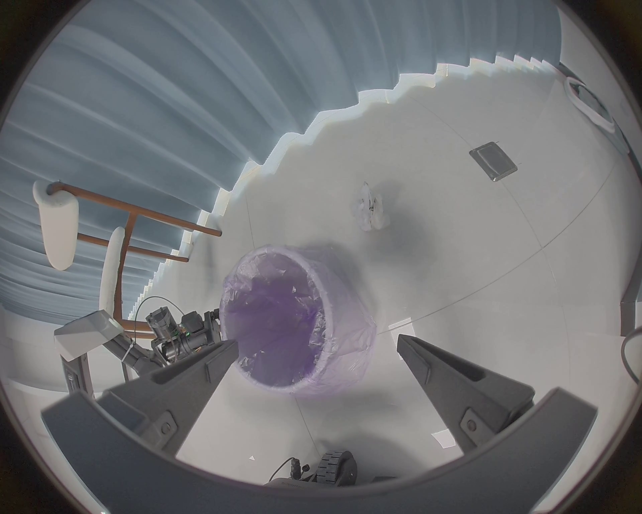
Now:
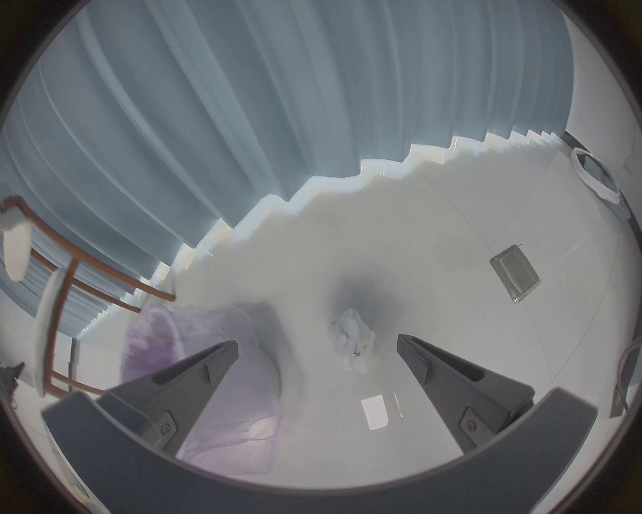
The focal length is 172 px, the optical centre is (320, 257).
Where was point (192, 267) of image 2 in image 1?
[228, 208]
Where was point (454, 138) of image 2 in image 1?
[439, 65]
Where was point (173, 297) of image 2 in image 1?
[220, 233]
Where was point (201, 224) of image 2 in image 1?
[233, 168]
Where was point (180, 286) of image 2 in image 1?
[222, 225]
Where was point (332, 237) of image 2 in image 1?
[343, 151]
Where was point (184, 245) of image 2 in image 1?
[221, 190]
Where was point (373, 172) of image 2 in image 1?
[370, 100]
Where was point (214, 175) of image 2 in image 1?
[241, 123]
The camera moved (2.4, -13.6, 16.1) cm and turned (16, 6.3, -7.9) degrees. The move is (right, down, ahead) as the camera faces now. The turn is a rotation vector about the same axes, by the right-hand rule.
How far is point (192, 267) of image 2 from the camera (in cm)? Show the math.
Same point in image 1: (228, 208)
Lens distortion: too large to triangulate
Depth ≈ 58.7 cm
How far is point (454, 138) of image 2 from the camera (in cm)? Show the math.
Same point in image 1: (439, 65)
Lens distortion: too large to triangulate
Depth ≈ 52.3 cm
